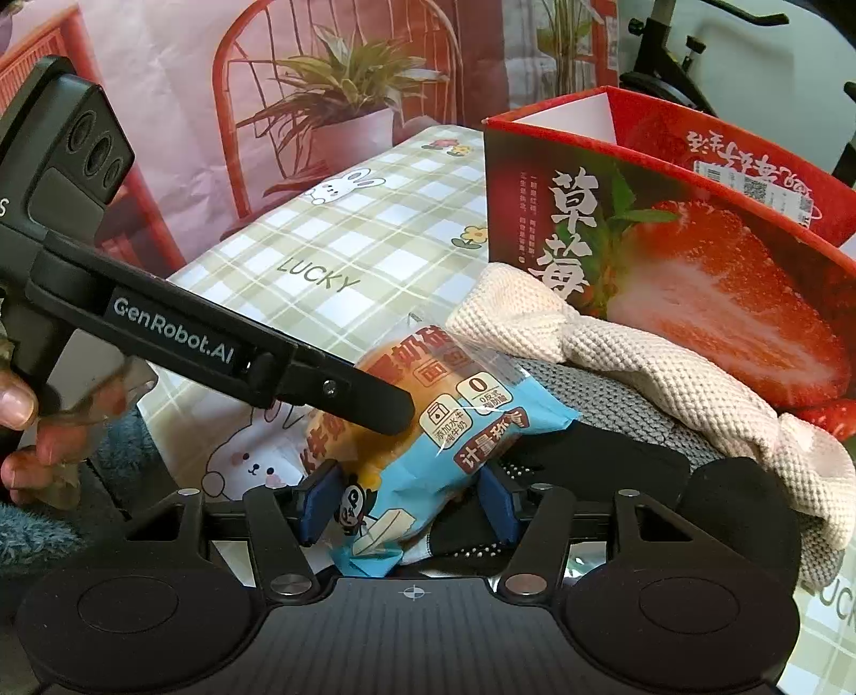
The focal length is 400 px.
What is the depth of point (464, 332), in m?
0.218
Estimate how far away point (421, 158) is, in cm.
48.8
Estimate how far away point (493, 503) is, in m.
0.117
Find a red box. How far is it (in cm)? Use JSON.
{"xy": [602, 206], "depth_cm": 17.8}
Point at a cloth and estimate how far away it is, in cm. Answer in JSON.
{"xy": [509, 312], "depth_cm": 21.9}
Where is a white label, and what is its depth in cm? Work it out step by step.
Location: (482, 392)
Opposite edges: (470, 377), (498, 408)
Size in the image = √((498 − 470)² + (408 − 377)²) = 42 px
Real size ≈ 1.5 cm
Distance from the camera = focal length × real size ÷ size in the image = 400 × 1.5 ÷ 42 = 14.3 cm
